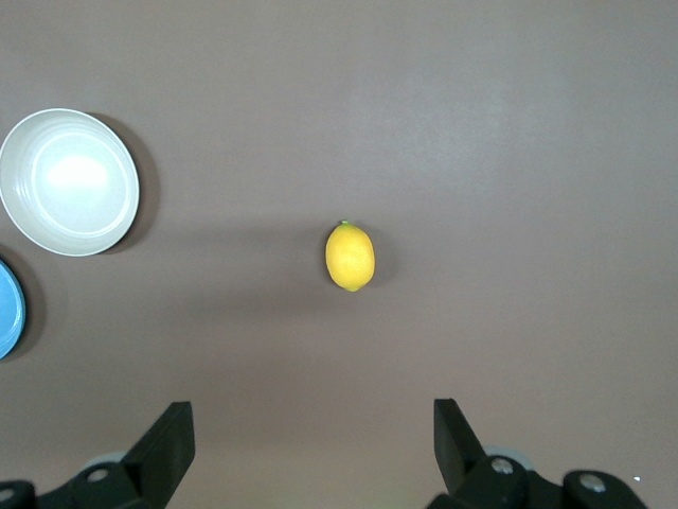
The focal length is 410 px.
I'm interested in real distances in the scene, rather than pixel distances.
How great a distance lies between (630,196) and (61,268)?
80.8 cm

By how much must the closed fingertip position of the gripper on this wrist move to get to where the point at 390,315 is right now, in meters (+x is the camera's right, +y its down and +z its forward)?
(0.080, 0.025, 0.424)

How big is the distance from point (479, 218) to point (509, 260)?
71 millimetres

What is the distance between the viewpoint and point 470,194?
1.801ft

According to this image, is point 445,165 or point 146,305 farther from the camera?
point 146,305

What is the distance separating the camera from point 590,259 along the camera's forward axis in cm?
55.4

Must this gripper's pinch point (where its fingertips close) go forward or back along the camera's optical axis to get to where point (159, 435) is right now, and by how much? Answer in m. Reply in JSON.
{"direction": "back", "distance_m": 0.041}

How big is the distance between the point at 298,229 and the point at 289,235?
0.050ft

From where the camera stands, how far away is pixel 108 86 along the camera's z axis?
21.82 inches

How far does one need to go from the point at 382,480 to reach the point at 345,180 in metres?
0.462

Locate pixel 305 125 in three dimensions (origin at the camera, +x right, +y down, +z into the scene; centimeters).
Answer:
(-4.8, -17.4, 54.6)

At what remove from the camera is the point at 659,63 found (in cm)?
50.3

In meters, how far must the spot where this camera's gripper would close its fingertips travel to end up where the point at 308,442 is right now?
0.521

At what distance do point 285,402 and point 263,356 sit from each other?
3.12 inches

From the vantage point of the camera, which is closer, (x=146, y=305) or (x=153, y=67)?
(x=153, y=67)

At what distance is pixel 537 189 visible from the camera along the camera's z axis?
54.2 cm

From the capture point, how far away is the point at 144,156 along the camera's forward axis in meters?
0.568

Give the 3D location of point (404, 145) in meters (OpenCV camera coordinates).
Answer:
(0.083, -0.146, 0.543)

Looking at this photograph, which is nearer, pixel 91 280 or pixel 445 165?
pixel 445 165

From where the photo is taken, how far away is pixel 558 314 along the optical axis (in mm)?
571

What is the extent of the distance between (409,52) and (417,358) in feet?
1.368

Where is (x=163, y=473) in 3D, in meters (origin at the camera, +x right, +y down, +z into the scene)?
(-0.054, 0.066, 0.123)

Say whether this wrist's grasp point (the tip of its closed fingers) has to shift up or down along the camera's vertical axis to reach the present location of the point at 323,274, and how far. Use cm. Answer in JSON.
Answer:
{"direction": "up", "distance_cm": 3.4}

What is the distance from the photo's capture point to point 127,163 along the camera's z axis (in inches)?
21.99

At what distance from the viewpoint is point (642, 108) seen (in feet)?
1.688
